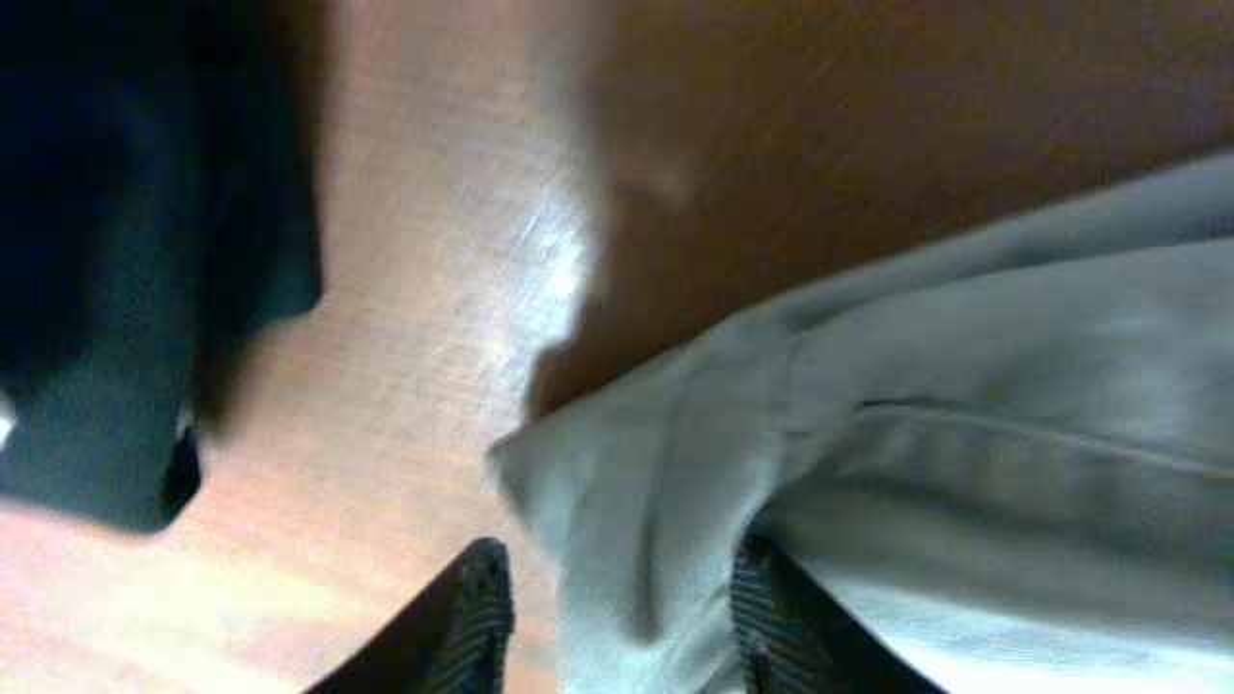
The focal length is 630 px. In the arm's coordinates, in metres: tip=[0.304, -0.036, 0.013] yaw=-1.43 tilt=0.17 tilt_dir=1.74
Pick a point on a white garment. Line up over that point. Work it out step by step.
White garment: pixel (953, 417)
Going straight down, the gripper lands at: (633, 494)
Offset right in the image ≈ 0.049 m
Offset up in the image ≈ 0.021 m
Image right, in the arm's axes = (cos(yaw), sin(yaw)) = (cos(-1.43), sin(-1.43)) = (0.140, -0.990)
Image up, in the arm's axes = (-sin(yaw), cos(yaw)) = (0.990, 0.140)
Move = offset right × image right + offset up × image up = 0.049 × (0.140, -0.990) + 0.021 × (0.990, 0.140) = (0.028, -0.046) m
Goal = tip + move = (0.304, -0.036) + (0.028, -0.046) = (0.332, -0.082) m
Distance to move = √(0.028² + (-0.046)²) = 0.054 m
Lined up before the move (within 0.02 m)? 0.054 ≥ 0.02, so no
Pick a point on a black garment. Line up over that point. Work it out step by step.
Black garment: pixel (160, 240)
Going straight down, the gripper lands at: (633, 494)
Offset right in the image ≈ -0.054 m
Offset up in the image ≈ 0.051 m
Image right, in the arm's axes = (cos(yaw), sin(yaw)) = (cos(-1.43), sin(-1.43)) = (0.140, -0.990)
Image up, in the arm's axes = (-sin(yaw), cos(yaw)) = (0.990, 0.140)
Move = offset right × image right + offset up × image up = -0.054 × (0.140, -0.990) + 0.051 × (0.990, 0.140) = (0.043, 0.061) m
Goal = tip + move = (0.304, -0.036) + (0.043, 0.061) = (0.347, 0.025) m
Distance to move = √(0.043² + 0.061²) = 0.075 m
Lined up before the move (within 0.02 m)? 0.075 ≥ 0.02, so no
